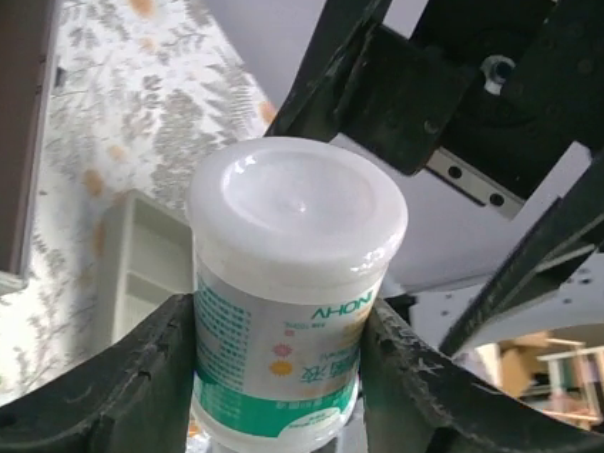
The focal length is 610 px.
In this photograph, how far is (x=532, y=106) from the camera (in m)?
0.219

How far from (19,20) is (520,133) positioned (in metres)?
0.302

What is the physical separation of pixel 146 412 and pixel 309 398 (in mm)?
50

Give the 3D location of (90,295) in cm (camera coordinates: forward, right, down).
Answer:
(46.2, -16.2, 5.3)

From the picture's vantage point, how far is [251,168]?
0.426ft

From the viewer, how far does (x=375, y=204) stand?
0.126m

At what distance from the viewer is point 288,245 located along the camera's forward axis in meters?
0.112

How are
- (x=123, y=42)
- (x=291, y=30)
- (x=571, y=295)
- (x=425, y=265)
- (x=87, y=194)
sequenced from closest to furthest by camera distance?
(x=87, y=194)
(x=571, y=295)
(x=123, y=42)
(x=291, y=30)
(x=425, y=265)

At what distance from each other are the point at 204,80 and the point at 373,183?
23.41 inches

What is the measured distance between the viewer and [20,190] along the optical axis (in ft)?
0.974

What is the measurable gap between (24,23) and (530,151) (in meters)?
0.298

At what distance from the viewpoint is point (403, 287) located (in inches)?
42.67

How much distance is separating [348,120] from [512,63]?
0.067m

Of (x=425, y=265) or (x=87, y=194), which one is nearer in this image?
(x=87, y=194)

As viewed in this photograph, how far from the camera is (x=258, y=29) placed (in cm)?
77.6

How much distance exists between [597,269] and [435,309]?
0.155 metres

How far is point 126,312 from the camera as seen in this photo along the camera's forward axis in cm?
48.3

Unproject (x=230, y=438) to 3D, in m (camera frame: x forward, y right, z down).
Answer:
(0.145, -0.017, 0.050)

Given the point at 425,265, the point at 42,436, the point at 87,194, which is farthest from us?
the point at 425,265

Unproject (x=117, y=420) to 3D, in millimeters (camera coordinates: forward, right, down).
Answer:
(77, -24, 25)

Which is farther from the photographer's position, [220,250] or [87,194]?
[87,194]

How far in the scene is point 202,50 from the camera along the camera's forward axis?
71.0cm

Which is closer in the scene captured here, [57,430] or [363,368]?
[57,430]
